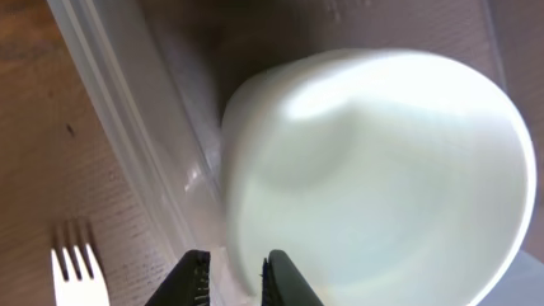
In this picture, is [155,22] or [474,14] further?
[474,14]

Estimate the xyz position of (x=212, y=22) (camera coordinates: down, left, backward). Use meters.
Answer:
(-0.060, 0.027, -0.185)

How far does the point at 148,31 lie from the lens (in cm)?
17.9

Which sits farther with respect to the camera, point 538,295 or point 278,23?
point 538,295

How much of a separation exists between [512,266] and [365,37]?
16.6 cm

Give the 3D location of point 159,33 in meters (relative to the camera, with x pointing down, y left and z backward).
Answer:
(-0.054, 0.051, -0.181)

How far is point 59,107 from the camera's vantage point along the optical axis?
0.18 metres

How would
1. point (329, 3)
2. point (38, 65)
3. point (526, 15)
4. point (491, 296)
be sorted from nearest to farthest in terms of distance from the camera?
point (38, 65) → point (329, 3) → point (526, 15) → point (491, 296)

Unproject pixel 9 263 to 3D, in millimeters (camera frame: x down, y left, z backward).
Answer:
(54, 128, -192)

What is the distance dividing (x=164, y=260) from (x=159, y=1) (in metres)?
0.13

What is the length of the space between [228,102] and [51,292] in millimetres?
131

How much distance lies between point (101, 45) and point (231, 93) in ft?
0.21

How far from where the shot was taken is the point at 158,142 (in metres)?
0.19

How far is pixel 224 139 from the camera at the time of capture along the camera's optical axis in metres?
0.19

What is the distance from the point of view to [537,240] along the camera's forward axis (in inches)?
10.23

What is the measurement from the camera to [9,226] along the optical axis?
0.19 m

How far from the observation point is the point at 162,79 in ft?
0.61

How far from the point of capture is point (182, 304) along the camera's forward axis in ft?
0.24

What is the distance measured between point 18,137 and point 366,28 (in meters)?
0.17

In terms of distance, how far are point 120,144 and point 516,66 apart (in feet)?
0.68

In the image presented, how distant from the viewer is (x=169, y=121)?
0.632 feet

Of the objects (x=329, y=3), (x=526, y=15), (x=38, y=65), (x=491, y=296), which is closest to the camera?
(x=38, y=65)
